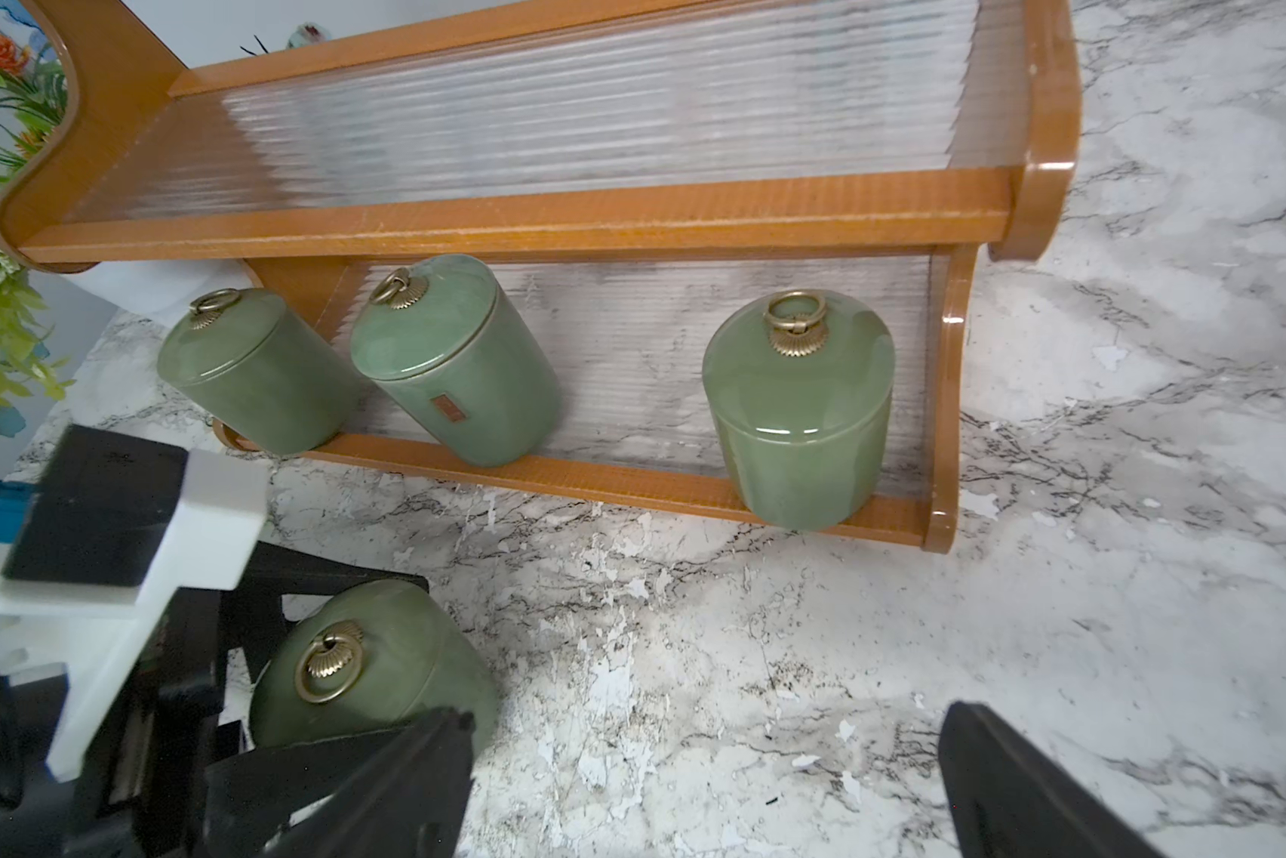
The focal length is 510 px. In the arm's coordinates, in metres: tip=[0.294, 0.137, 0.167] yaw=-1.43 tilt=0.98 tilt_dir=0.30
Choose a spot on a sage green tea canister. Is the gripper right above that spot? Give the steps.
Sage green tea canister: pixel (803, 353)
Where the gripper would land: (786, 746)
Error right in the image ≈ 0.024 m
Error up in the image ≈ 0.120 m
Image right, in the arm's axes = (cos(yaw), sin(yaw)) = (cos(-1.43), sin(-1.43)) = (0.140, -0.990)
Image up, in the arm's axes = (-sin(yaw), cos(yaw)) = (0.990, 0.140)
Move = error right * image right + error up * image up = 0.024 * (0.140, -0.990) + 0.120 * (0.990, 0.140) = (0.122, -0.007) m
New position = tip + move = (0.294, 0.137) + (0.122, -0.007) = (0.416, 0.130) m
Length of the move = sqrt(0.122^2 + (-0.007)^2) = 0.122 m
Lined up (within 0.02 m)? 0.122 >= 0.02, so no
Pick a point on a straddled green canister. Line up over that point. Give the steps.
Straddled green canister: pixel (254, 366)
Where the gripper would land: (786, 746)
Error right in the image ≈ -0.281 m
Error up in the image ≈ 0.177 m
Image right, in the arm's axes = (cos(yaw), sin(yaw)) = (cos(-1.43), sin(-1.43)) = (0.140, -0.990)
Image up, in the arm's axes = (-sin(yaw), cos(yaw)) = (0.990, 0.140)
Move = error right * image right + error up * image up = -0.281 * (0.140, -0.990) + 0.177 * (0.990, 0.140) = (0.136, 0.303) m
New position = tip + move = (0.294, 0.137) + (0.136, 0.303) = (0.430, 0.440) m
Length of the move = sqrt(0.136^2 + 0.303^2) = 0.332 m
Lined up already (within 0.02 m)? 0.332 >= 0.02, so no
